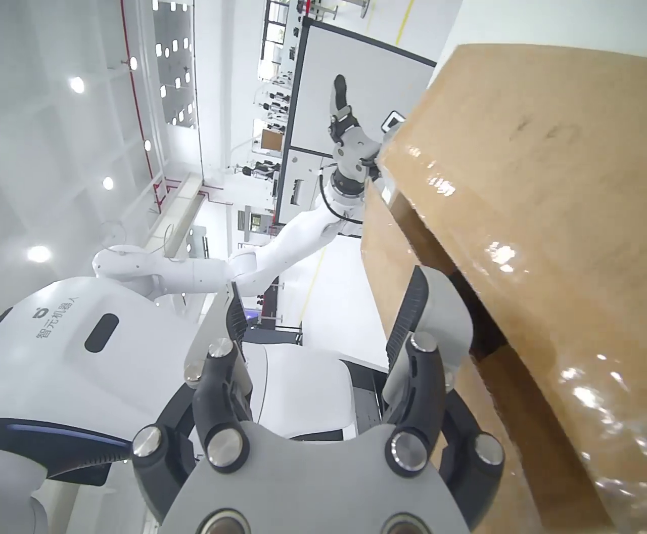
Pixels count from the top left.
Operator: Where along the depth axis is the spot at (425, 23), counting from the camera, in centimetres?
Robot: around 149.5 centimetres
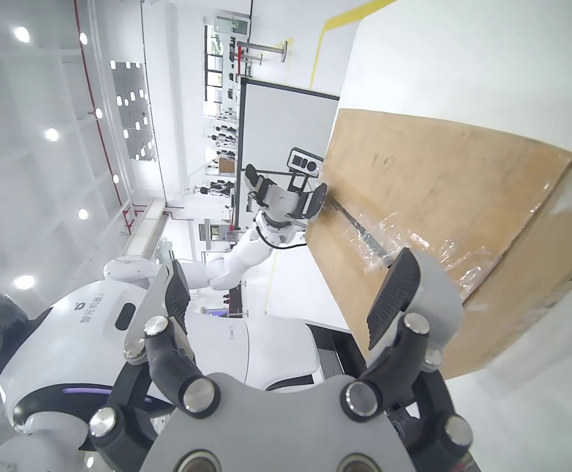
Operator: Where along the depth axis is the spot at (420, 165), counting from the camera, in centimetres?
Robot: around 19.4 centimetres
